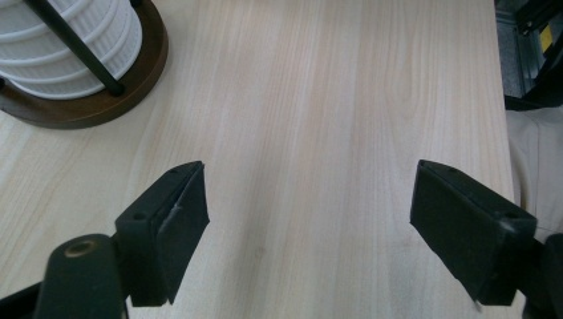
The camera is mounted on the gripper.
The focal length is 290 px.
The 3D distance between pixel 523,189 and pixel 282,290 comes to 25.2 centimeters.
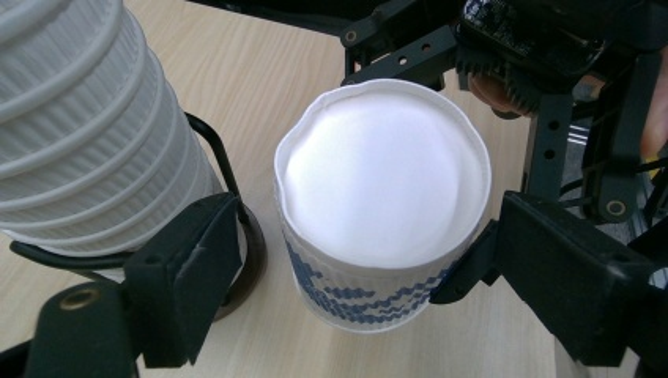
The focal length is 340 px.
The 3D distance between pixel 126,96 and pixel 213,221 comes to 4.7 centimeters.
